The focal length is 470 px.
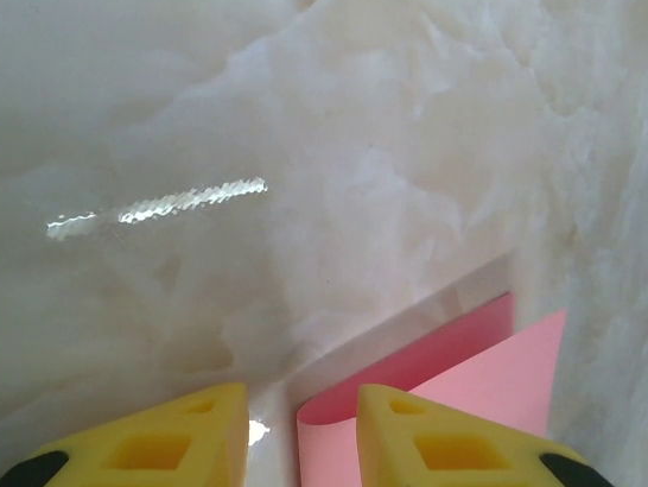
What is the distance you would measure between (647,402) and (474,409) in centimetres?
17.2

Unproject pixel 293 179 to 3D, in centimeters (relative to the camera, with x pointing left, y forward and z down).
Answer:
(0.6, 9.8, -1.3)

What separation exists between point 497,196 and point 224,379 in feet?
0.336

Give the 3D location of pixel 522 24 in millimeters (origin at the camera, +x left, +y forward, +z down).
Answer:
(-63, 150, -70)

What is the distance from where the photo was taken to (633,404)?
0.817 feet

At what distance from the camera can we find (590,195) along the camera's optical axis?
0.193m

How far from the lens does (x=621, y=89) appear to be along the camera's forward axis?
20.4cm

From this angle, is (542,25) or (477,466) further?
(542,25)

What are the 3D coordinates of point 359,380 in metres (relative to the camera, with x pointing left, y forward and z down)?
(-0.009, 0.116, 0.034)

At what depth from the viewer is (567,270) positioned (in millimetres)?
186

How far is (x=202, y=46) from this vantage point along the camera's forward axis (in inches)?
3.24

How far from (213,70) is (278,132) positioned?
1.8cm

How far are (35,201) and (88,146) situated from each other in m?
0.012

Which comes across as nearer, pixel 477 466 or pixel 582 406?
pixel 477 466

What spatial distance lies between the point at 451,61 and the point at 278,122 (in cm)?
6.1

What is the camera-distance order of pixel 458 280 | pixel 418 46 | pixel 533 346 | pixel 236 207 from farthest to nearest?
1. pixel 533 346
2. pixel 458 280
3. pixel 418 46
4. pixel 236 207

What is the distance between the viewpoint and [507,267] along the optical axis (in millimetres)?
157

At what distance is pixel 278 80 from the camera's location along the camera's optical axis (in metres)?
0.093

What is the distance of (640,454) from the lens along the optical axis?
26.3 centimetres

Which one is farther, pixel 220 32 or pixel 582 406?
pixel 582 406

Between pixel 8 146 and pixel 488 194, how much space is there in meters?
0.126

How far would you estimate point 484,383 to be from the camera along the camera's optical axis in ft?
0.508

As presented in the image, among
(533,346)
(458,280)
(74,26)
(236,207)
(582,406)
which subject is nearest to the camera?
(74,26)
